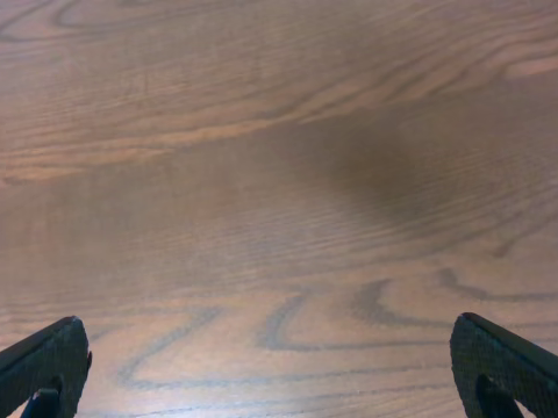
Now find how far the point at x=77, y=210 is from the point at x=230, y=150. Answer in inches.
7.1 in
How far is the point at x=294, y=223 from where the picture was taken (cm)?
37.2 cm
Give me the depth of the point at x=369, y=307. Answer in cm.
34.0 cm
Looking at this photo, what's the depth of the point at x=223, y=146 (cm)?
40.7 cm
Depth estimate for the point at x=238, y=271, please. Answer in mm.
362 mm
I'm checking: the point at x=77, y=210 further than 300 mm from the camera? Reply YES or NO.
YES
